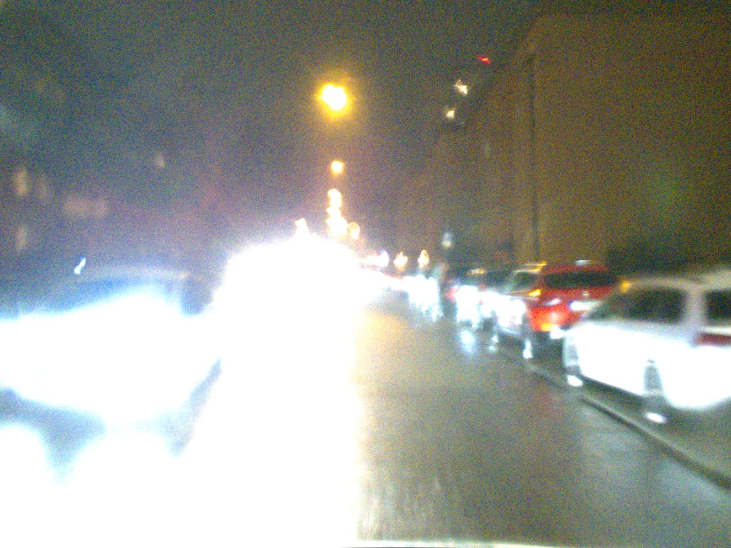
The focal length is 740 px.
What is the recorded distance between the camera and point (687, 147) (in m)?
41.5

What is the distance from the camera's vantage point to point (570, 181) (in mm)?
41734

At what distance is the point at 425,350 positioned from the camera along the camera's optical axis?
14.0 m

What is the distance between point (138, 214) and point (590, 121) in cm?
2506

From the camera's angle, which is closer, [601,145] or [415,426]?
[415,426]

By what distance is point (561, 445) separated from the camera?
262 inches

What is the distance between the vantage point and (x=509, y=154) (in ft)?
173

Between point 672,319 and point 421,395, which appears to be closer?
point 672,319

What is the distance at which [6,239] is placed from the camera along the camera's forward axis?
129ft

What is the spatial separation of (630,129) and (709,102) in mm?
4801

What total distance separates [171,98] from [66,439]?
65.0 ft

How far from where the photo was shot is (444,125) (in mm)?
79244

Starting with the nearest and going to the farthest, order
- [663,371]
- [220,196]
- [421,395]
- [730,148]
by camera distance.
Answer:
1. [663,371]
2. [421,395]
3. [730,148]
4. [220,196]

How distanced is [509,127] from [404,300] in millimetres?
19346

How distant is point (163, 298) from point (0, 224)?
3544 cm

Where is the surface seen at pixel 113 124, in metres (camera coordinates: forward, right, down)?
(25.79, -8.67, -4.90)

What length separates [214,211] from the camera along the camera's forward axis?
53.0 metres

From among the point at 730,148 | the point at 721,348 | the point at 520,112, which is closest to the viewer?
the point at 721,348

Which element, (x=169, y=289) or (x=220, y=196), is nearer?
(x=169, y=289)

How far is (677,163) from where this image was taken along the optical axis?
4160cm

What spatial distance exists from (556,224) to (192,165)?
76.9 ft

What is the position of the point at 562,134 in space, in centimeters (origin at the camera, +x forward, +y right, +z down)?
(4176, 1127, -761)

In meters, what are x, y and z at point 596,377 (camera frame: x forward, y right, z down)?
(9.13, 2.89, 1.24)
